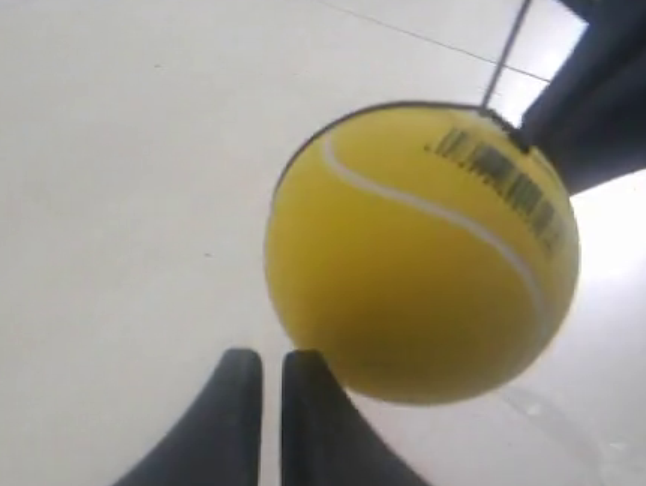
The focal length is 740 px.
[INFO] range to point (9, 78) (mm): 568
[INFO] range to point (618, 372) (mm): 419
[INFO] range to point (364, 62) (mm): 715
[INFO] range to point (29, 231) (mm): 424
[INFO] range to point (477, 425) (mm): 369
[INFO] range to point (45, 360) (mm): 350
